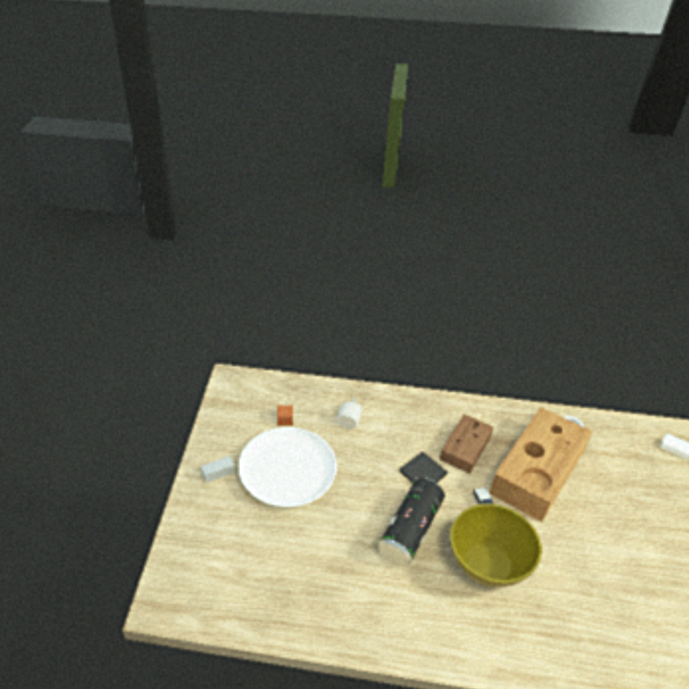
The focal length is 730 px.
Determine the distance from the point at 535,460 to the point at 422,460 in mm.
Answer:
175 mm
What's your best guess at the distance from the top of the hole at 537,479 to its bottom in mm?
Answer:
13 mm
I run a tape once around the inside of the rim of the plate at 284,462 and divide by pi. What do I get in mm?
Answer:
152 mm
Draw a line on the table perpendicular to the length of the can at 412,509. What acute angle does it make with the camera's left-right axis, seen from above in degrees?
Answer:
25 deg
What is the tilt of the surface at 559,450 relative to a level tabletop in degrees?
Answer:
2 deg
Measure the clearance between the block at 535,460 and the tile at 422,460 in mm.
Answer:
70 mm
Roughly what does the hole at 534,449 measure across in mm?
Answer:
33 mm
